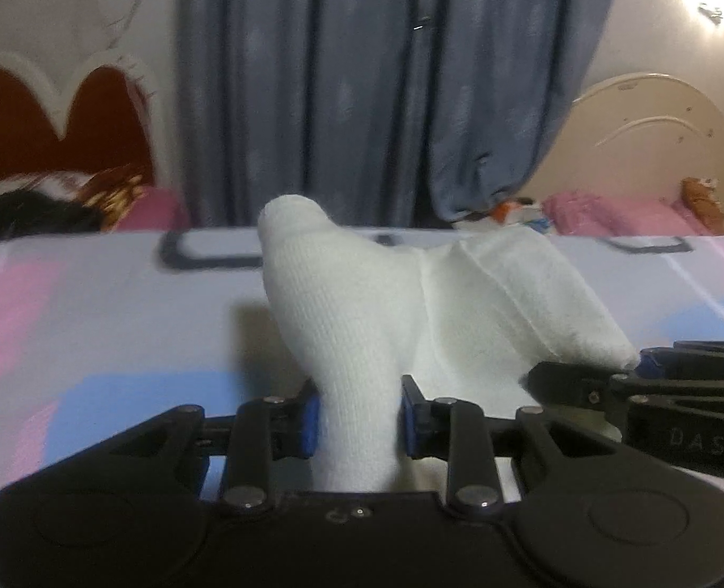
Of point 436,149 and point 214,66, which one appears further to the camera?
point 436,149

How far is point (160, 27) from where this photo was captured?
2.827ft

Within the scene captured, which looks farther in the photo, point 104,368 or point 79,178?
point 79,178

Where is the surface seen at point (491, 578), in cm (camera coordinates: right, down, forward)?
(1.9, 4.3, 4.6)

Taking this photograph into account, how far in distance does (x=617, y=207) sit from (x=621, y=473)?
1.684 meters

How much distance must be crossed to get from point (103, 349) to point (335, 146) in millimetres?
1000

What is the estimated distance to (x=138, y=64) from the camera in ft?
2.929

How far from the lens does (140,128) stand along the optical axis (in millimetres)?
985

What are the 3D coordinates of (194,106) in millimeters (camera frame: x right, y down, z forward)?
(-477, -532, 965)

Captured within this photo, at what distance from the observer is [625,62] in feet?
3.531

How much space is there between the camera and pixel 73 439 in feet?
0.655

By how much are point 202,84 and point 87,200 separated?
44.9 centimetres

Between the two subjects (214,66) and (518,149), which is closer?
(214,66)

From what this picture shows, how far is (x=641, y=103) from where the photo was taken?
46.04 inches

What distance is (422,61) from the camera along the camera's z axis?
1.018 meters

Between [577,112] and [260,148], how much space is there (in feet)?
3.665

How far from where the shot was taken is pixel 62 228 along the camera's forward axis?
0.620 m

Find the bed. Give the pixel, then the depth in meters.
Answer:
(80, 312), 0.286 meters
